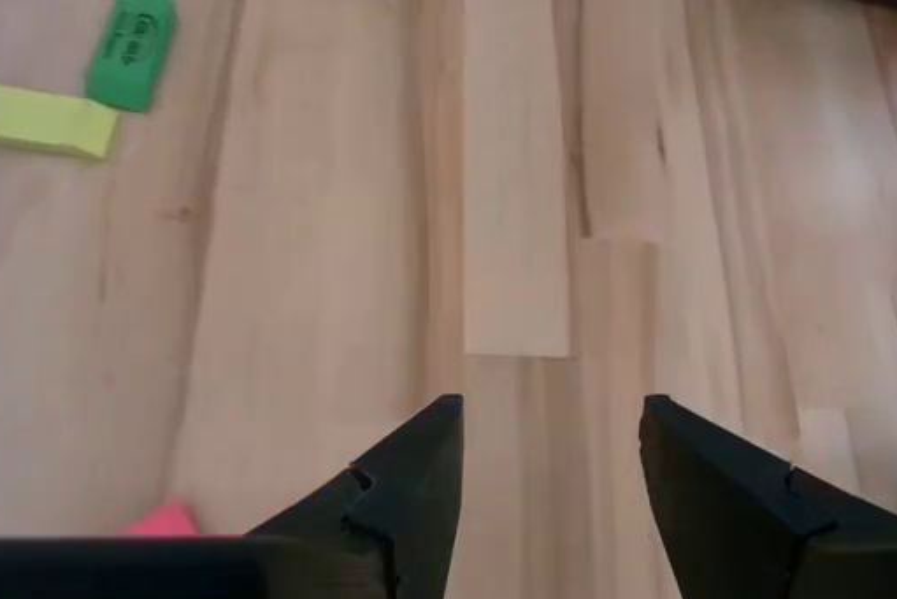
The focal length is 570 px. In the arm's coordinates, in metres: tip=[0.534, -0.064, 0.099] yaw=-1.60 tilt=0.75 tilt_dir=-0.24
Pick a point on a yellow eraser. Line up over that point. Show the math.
Yellow eraser: at (4, 115)
Going straight down, the gripper lands at: (481, 473)
Error right in the picture ≈ -0.172 m
Error up in the picture ≈ 0.116 m
Picture right, in the arm's axes = (cos(yaw), sin(yaw)) = (cos(-1.60), sin(-1.60)) = (-0.029, -1.000)
Picture up, in the arm's axes = (-sin(yaw), cos(yaw)) = (1.000, -0.029)
Move = error right × picture right + error up × picture up = -0.172 × (-0.029, -1.000) + 0.116 × (1.000, -0.029) = (0.121, 0.169) m
New position = tip + move = (0.534, -0.064) + (0.121, 0.169) = (0.655, 0.105) m
Distance to move = √(0.121² + 0.169²) = 0.208 m
Lined up before moving (within 0.02 m)? 0.208 ≥ 0.02, so no
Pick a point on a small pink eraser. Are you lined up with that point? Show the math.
Small pink eraser: at (164, 520)
Going straight down, the gripper lands at: (481, 473)
Error right in the picture ≈ -0.098 m
Error up in the picture ≈ -0.017 m
Picture right, in the arm's axes = (cos(yaw), sin(yaw)) = (cos(-1.60), sin(-1.60)) = (-0.029, -1.000)
Picture up, in the arm's axes = (-sin(yaw), cos(yaw)) = (1.000, -0.029)
Move = error right × picture right + error up × picture up = -0.098 × (-0.029, -1.000) + (-0.017) × (1.000, -0.029) = (-0.014, 0.098) m
New position = tip + move = (0.534, -0.064) + (-0.014, 0.098) = (0.520, 0.034) m
Distance to move = √((-0.014)² + 0.098²) = 0.099 m
Lined up (within 0.02 m)? 0.099 ≥ 0.02, so no
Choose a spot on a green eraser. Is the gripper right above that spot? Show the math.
Green eraser: at (125, 71)
Going straight down, the gripper lands at: (481, 473)
Error right in the picture ≈ -0.140 m
Error up in the picture ≈ 0.141 m
Picture right, in the arm's axes = (cos(yaw), sin(yaw)) = (cos(-1.60), sin(-1.60)) = (-0.029, -1.000)
Picture up, in the arm's axes = (-sin(yaw), cos(yaw)) = (1.000, -0.029)
Move = error right × picture right + error up × picture up = -0.140 × (-0.029, -1.000) + 0.141 × (1.000, -0.029) = (0.145, 0.136) m
New position = tip + move = (0.534, -0.064) + (0.145, 0.136) = (0.679, 0.072) m
Distance to move = √(0.145² + 0.136²) = 0.199 m
Lined up (within 0.02 m)? 0.199 ≥ 0.02, so no
